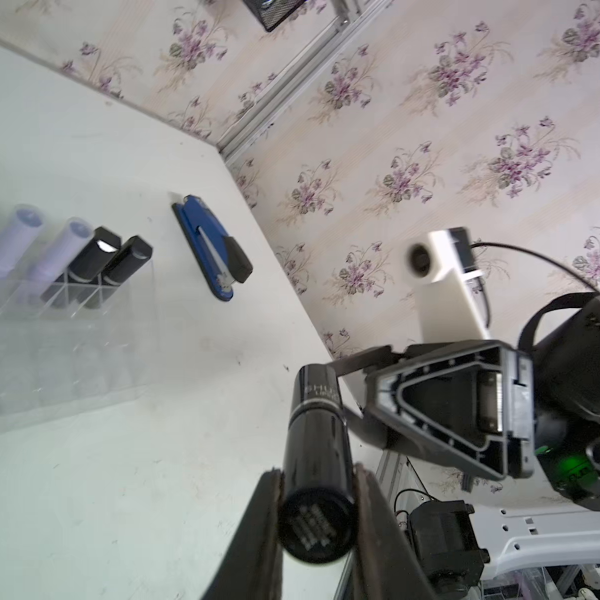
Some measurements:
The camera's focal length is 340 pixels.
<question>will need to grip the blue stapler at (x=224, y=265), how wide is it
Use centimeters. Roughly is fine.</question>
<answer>6 centimeters</answer>
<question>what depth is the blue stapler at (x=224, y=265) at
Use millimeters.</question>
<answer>Roughly 482 millimeters from the viewpoint.</answer>
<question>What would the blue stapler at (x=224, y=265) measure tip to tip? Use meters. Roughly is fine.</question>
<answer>Best guess, 0.14 meters.</answer>
